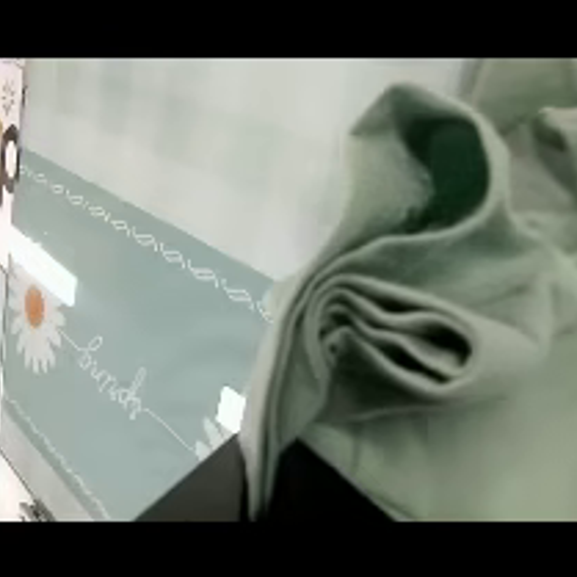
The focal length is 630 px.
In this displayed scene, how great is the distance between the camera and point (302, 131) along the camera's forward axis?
327 mm

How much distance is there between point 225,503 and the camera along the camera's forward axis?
13.6 cm

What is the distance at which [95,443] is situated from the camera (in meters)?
0.53

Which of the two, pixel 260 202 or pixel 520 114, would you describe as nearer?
pixel 520 114

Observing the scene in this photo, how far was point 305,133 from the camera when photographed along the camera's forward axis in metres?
0.33

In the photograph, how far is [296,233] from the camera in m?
0.33

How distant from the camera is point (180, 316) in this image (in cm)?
41.9

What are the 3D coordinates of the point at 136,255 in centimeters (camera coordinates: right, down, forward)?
(-11.0, -2.4, 45.7)

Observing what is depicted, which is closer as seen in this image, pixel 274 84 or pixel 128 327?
pixel 274 84

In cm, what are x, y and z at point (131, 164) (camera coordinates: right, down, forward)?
(-11.3, -8.9, 45.4)

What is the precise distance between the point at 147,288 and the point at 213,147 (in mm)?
121

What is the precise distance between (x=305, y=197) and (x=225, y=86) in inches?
3.66

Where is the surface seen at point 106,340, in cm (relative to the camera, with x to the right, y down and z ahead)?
(-14.6, 4.2, 50.0)

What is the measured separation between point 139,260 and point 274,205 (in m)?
0.15

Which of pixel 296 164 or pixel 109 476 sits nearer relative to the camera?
pixel 296 164

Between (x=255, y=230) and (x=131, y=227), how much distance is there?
0.14 metres

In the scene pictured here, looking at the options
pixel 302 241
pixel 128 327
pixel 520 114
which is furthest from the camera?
pixel 128 327

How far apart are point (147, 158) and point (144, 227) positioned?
47 millimetres

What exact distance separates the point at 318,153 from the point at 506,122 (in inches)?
4.20

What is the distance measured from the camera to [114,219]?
478 millimetres

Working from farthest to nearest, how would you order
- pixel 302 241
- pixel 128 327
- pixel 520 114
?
pixel 128 327, pixel 302 241, pixel 520 114

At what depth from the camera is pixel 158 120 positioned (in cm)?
42.4

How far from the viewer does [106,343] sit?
50.0 centimetres
